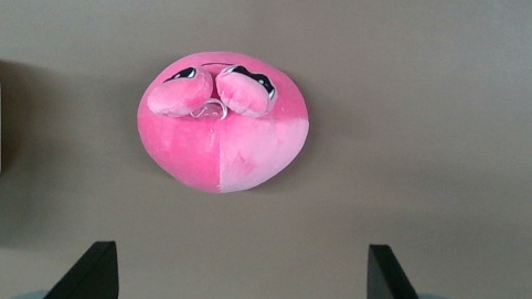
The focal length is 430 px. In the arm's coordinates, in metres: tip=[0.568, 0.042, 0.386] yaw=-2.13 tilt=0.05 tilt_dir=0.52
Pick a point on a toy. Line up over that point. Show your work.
Toy: at (222, 117)
Going straight down, the gripper lands at: (274, 133)
Error right in the image ≈ -0.049 m
Error up in the image ≈ 0.020 m
Image right, in the arm's axes = (cos(yaw), sin(yaw)) = (cos(-2.13), sin(-2.13)) = (-0.531, -0.848)
Image up, in the arm's axes = (-sin(yaw), cos(yaw)) = (0.848, -0.531)
Move = error right × image right + error up × image up = -0.049 × (-0.531, -0.848) + 0.020 × (0.848, -0.531) = (0.043, 0.031) m
Goal = tip + move = (0.568, 0.042) + (0.043, 0.031) = (0.611, 0.073) m
Distance to move = √(0.043² + 0.031²) = 0.053 m
Lined up before the move (within 0.02 m)? 0.053 ≥ 0.02, so no
